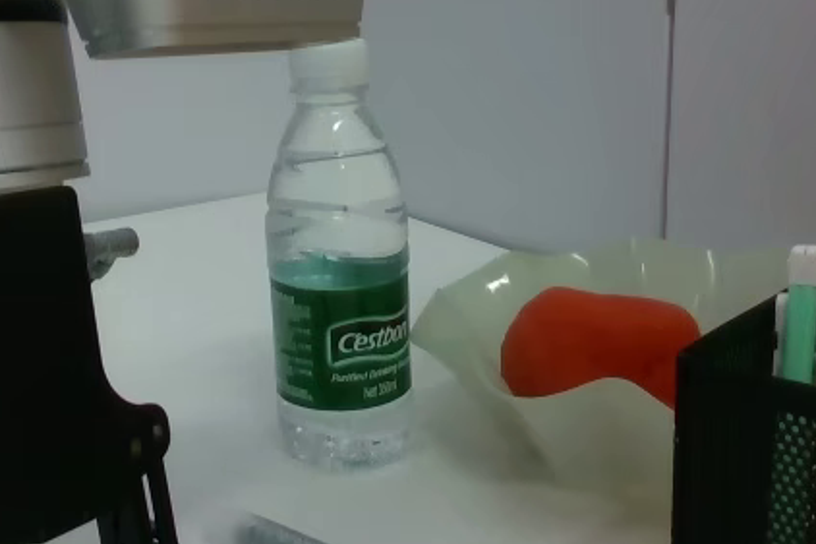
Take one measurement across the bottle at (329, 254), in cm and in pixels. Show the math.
Real size ~ 5.9 cm
Endpoints: (266, 258), (409, 249)
Size in the image = sqrt((409 - 266)**2 + (258 - 249)**2) = 143 px
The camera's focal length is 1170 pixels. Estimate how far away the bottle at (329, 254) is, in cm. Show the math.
Depth = focal length * real size / size in the image = 1170 * 5.9 / 143 = 48.3 cm
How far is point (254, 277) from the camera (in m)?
0.78
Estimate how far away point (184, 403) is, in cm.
57.8
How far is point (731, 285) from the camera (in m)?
0.57
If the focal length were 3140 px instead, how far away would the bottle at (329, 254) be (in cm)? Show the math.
Depth = focal length * real size / size in the image = 3140 * 5.9 / 143 = 129.6 cm
